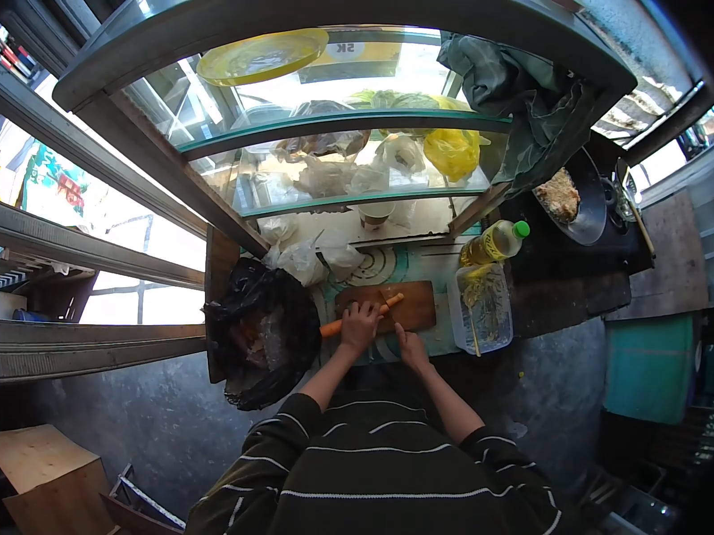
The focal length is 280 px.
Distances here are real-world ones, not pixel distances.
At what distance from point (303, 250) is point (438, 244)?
0.39 m

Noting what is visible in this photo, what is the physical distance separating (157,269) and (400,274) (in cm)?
52.2

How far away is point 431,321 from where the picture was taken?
2.077 feet

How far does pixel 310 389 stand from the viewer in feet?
1.38

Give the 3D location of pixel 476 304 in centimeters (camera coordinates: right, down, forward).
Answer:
(30.4, 9.2, 64.8)

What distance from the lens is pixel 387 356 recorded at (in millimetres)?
630

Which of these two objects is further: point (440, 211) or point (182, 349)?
point (440, 211)

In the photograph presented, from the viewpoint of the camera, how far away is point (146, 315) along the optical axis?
1338mm

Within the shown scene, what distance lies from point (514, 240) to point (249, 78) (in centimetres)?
53.0

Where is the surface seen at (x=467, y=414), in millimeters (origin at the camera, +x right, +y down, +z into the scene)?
(189, 239, 381)

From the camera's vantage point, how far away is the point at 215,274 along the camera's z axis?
1.663 ft

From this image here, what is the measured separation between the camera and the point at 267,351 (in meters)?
0.49

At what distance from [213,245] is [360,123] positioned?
16.15 inches

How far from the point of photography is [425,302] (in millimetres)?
642

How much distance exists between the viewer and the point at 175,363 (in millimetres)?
1257

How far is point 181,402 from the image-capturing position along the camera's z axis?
1234 mm

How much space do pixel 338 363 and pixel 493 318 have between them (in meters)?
0.41

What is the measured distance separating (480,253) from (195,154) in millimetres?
579

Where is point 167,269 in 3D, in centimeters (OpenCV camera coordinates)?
(-32.6, 0.2, 39.4)
